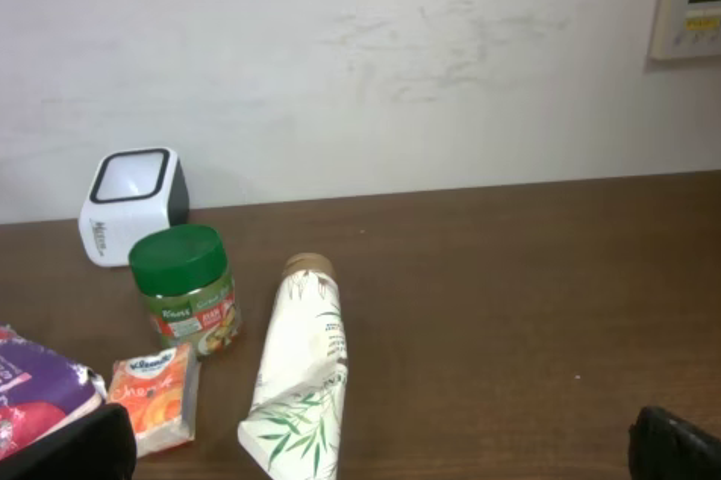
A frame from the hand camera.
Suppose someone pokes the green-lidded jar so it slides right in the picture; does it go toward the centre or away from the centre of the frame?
toward the centre
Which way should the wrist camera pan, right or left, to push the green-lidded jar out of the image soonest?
right
